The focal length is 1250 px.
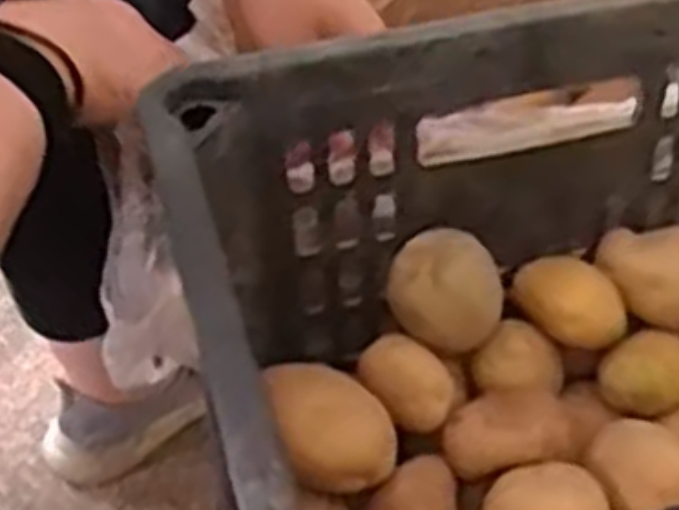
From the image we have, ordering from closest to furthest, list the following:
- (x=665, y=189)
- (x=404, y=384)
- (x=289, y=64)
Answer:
(x=289, y=64) → (x=404, y=384) → (x=665, y=189)

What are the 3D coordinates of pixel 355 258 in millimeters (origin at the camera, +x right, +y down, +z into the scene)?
(8, 2, 603)

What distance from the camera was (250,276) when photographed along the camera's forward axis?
0.577m

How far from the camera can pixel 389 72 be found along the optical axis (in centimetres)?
53.4

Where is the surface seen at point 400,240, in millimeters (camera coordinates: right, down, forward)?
(29, -7, 593)

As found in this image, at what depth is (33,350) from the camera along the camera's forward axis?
1.163 meters

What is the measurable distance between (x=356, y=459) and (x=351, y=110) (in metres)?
0.150

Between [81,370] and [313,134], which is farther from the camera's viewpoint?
[81,370]

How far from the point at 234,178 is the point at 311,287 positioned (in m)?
0.097

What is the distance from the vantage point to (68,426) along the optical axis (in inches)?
40.60

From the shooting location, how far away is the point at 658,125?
0.591m

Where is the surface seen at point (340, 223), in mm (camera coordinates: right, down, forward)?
(1, -14, 580)

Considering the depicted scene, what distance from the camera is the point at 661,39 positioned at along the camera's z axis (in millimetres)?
563

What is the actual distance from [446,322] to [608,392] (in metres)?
0.088

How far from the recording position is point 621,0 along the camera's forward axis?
1.805 feet

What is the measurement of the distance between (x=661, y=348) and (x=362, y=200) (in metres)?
0.162

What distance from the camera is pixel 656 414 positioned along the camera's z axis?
0.586 meters

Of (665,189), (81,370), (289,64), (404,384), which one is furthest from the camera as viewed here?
(81,370)

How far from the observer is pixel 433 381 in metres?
0.564

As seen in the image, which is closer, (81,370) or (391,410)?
(391,410)

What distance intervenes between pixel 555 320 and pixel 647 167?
0.092m

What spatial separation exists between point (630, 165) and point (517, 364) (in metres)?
0.113

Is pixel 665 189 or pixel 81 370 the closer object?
pixel 665 189
